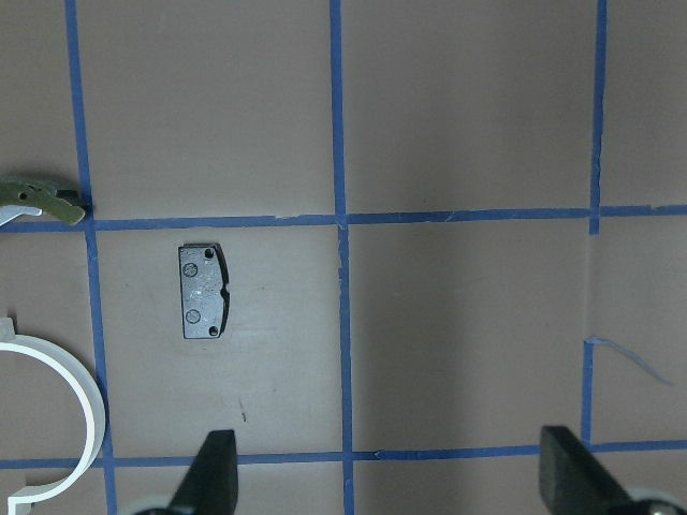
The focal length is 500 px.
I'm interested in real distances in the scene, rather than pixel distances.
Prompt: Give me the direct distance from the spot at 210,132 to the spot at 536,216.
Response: Roughly 12.5 inches in a straight line.

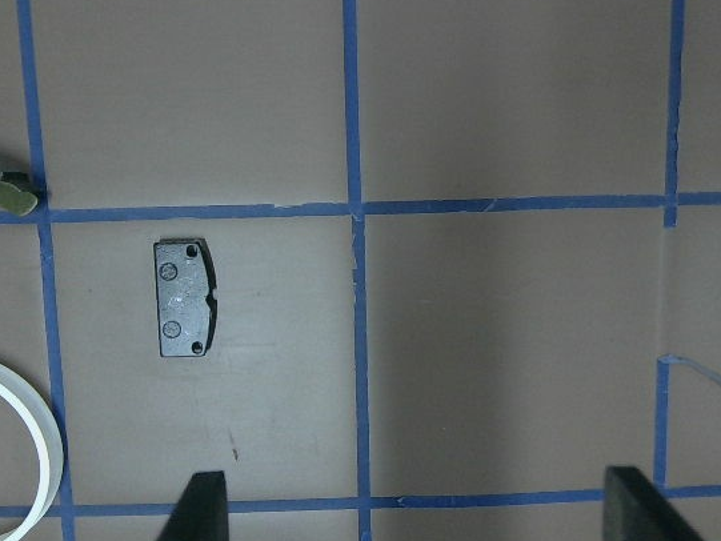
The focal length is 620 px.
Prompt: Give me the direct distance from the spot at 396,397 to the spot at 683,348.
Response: Roughly 9.1 inches in a straight line.

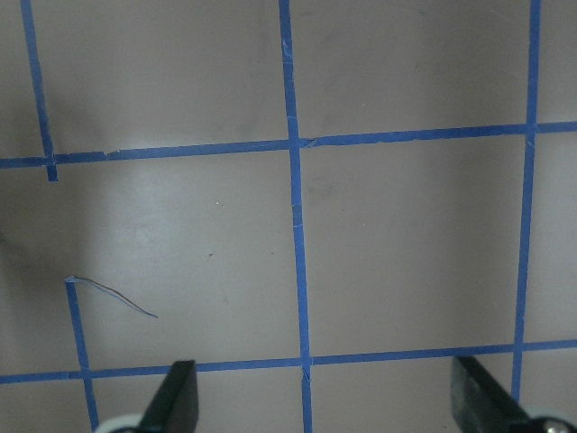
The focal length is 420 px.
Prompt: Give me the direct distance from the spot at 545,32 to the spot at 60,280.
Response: Roughly 21.7 inches in a straight line.

